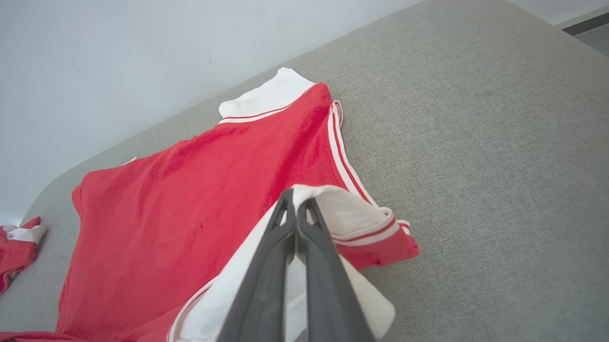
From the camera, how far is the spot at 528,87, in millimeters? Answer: 221 millimeters.
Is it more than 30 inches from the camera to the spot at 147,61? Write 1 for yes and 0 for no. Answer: 0
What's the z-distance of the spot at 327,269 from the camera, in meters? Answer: The camera is 0.066 meters from the spot at 327,269.
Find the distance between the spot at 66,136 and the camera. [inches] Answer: Around 24.6 inches.
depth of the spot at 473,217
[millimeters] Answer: Depth: 182 millimeters.
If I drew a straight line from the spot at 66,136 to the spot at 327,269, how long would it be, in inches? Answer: They're about 35.0 inches apart.
